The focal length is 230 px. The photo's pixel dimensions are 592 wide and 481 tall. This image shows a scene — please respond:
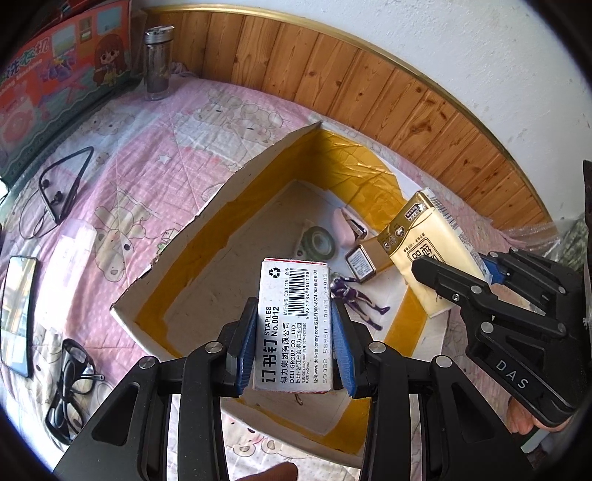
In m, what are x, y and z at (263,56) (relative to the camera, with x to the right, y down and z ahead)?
(-0.069, -0.451, 0.405)

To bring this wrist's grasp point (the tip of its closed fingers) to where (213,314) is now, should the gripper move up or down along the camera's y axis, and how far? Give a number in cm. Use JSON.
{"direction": "down", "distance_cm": 4.1}

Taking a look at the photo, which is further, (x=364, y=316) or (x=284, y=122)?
(x=284, y=122)

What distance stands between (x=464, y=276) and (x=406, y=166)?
501 mm

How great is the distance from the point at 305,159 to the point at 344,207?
0.319 ft

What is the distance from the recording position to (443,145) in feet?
1.531

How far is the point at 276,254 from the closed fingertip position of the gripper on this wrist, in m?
0.162

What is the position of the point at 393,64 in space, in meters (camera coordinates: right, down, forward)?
(0.223, -0.398, 0.350)

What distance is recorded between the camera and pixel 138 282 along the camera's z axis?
0.381 ft

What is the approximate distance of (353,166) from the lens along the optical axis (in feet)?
0.960

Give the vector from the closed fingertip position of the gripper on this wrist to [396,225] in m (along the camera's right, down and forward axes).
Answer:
(0.069, -0.048, 0.011)

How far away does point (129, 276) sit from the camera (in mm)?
218

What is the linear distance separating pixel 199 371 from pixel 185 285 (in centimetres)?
16.2

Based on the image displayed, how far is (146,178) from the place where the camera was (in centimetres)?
28.4

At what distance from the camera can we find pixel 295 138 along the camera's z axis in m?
0.245

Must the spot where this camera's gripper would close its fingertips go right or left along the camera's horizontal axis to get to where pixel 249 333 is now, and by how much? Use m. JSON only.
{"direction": "left", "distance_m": 0.018}

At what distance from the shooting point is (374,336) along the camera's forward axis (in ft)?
0.888

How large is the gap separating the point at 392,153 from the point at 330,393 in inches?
21.35

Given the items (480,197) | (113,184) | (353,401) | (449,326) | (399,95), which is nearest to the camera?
(353,401)

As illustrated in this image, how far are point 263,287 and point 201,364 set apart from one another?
5.4 cm

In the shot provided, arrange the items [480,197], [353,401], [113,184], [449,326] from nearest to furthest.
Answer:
[353,401] → [113,184] → [449,326] → [480,197]

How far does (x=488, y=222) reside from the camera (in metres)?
0.578

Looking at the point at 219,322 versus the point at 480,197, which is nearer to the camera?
the point at 219,322

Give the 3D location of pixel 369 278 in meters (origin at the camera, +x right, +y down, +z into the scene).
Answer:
(0.102, 0.044, 0.290)

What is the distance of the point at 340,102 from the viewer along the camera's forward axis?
1.547ft

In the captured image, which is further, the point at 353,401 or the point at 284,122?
the point at 284,122

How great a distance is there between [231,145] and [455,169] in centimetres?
59.1
